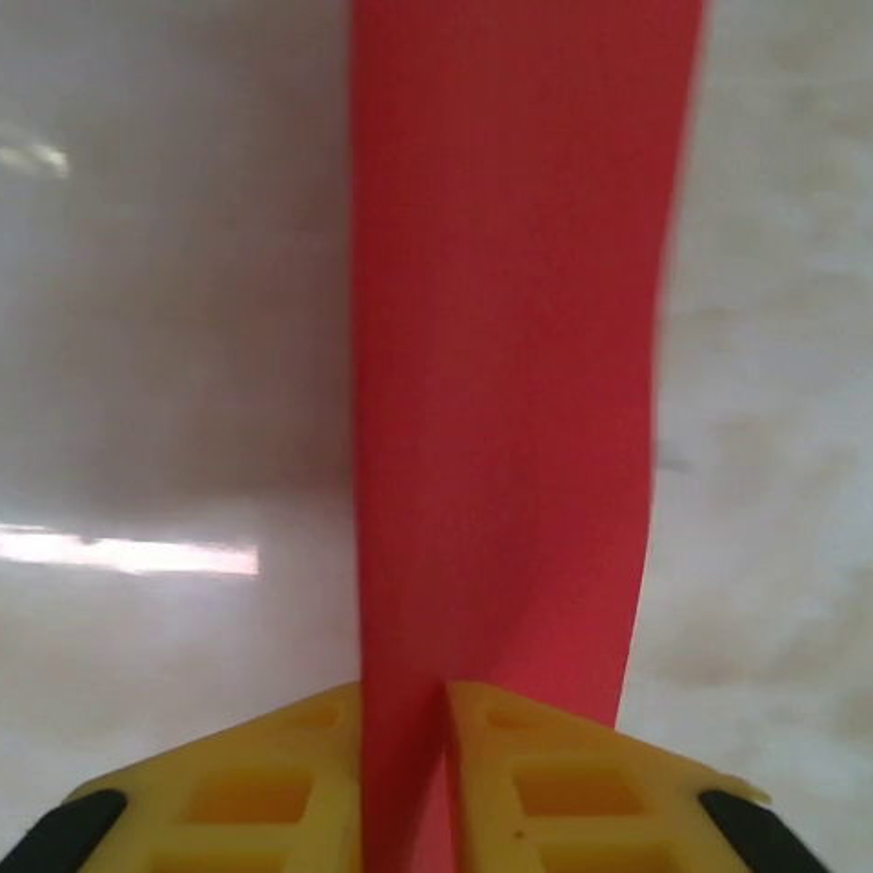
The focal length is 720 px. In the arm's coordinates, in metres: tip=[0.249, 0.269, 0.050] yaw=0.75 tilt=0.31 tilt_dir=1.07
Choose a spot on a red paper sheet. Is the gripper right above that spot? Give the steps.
Red paper sheet: pixel (517, 122)
Spot straight below the gripper: (350, 565)
Offset right in the image ≈ 0.028 m
Offset up in the image ≈ 0.075 m
Image right, in the arm's axes = (cos(yaw), sin(yaw)) = (cos(0.75), sin(0.75)) = (0.732, 0.682)
Image up, in the arm's axes = (-sin(yaw), cos(yaw)) = (-0.682, 0.732)
Move = offset right × image right + offset up × image up = 0.028 × (0.732, 0.682) + 0.075 × (-0.682, 0.732) = (-0.031, 0.074) m
New position = tip + move = (0.249, 0.269) + (-0.031, 0.074) = (0.218, 0.343) m
Distance to move = √((-0.031)² + 0.074²) = 0.080 m
Lined up (within 0.02 m)? 0.080 ≥ 0.02, so no
